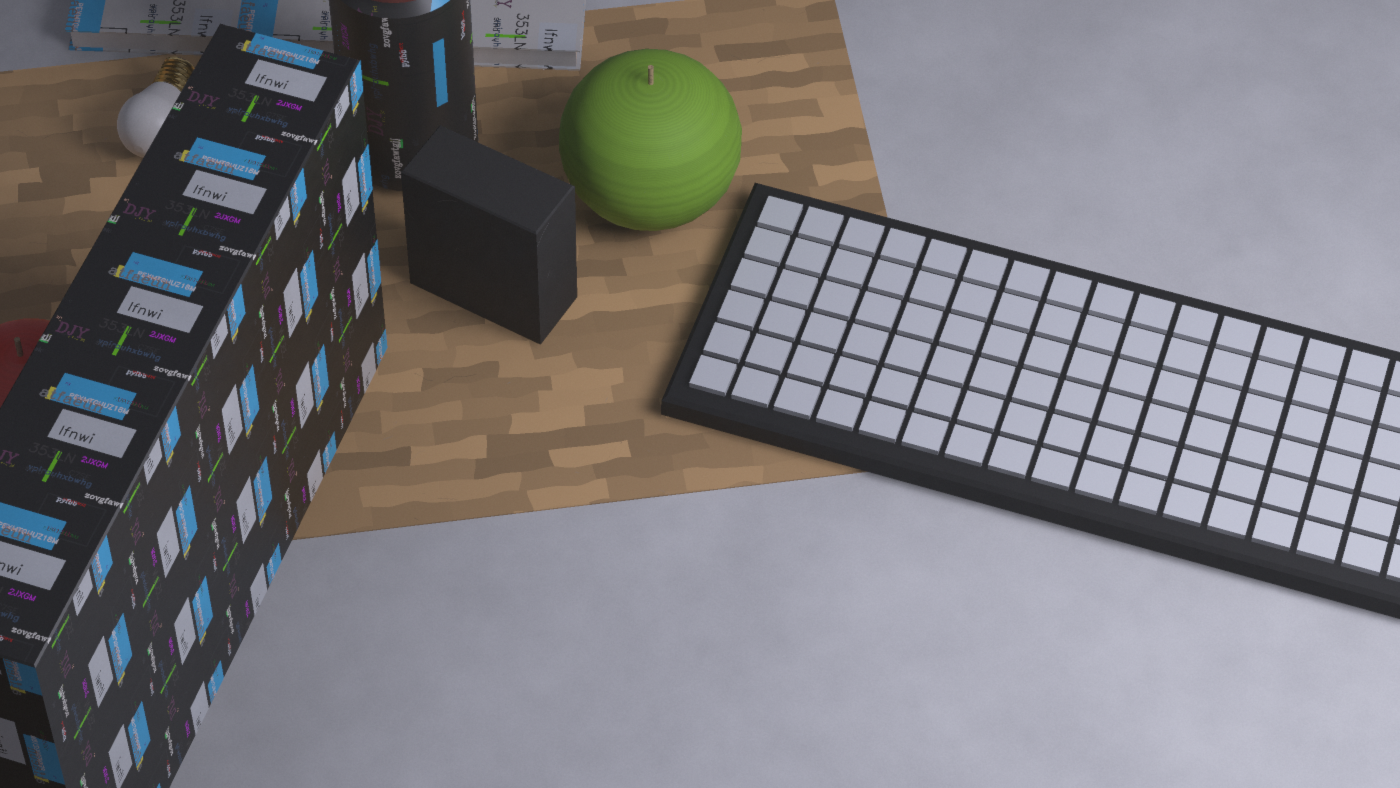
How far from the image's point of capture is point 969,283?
5.065 ft

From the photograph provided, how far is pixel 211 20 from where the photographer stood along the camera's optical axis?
5.370 feet

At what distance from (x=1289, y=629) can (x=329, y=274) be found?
42.2cm

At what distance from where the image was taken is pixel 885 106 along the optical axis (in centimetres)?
162.9

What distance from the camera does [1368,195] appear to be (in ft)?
5.252

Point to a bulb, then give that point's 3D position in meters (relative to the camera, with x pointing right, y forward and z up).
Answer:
(152,106), at (-0.246, 1.582, 0.129)

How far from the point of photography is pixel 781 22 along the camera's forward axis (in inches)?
65.33

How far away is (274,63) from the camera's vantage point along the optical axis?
4.554ft

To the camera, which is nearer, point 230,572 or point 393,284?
point 230,572

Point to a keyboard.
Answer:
(1054, 395)

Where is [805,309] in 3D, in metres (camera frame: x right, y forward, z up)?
(0.046, 1.538, 0.037)

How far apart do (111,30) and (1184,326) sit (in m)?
0.513

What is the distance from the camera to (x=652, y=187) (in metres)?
1.531

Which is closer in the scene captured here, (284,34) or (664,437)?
(664,437)

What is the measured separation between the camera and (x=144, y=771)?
1367mm

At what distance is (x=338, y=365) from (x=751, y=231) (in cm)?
20.5

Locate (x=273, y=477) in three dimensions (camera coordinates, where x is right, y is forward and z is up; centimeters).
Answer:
(-17.3, 142.7, -3.4)

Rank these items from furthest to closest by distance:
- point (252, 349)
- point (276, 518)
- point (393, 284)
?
point (393, 284)
point (276, 518)
point (252, 349)

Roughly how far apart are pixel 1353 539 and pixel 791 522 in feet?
0.769
